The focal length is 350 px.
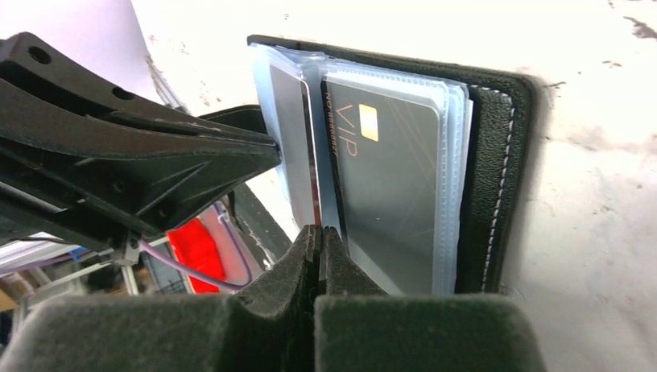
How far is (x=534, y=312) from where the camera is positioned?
9.6cm

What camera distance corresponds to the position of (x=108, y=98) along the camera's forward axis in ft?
0.535

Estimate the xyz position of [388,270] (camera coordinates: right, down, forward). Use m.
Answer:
(0.024, 0.034, 0.138)

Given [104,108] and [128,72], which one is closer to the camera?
[104,108]

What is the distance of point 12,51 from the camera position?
0.461 ft

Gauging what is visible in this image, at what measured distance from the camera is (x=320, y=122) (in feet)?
0.449

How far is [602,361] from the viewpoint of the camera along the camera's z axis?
0.273 feet

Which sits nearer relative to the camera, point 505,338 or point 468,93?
point 505,338

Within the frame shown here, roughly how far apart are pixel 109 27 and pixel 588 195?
0.690 metres

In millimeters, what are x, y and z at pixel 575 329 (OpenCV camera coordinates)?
(63, 37, 86)

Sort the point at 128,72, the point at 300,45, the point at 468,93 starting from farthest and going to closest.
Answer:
the point at 128,72
the point at 300,45
the point at 468,93

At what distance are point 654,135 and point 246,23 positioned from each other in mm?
185

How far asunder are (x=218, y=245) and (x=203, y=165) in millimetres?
610

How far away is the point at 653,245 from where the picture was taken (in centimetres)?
6.5

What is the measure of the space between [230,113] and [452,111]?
156 mm

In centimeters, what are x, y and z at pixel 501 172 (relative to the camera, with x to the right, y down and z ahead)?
(4.1, -0.3, 8.3)

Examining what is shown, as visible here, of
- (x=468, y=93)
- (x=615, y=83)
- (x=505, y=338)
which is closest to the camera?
(x=505, y=338)

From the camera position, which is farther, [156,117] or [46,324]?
[156,117]

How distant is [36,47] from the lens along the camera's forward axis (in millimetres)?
150

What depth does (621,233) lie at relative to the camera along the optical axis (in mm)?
69

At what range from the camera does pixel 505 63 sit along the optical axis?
7.7 cm

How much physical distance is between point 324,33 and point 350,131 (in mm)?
41

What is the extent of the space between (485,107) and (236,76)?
19.8cm
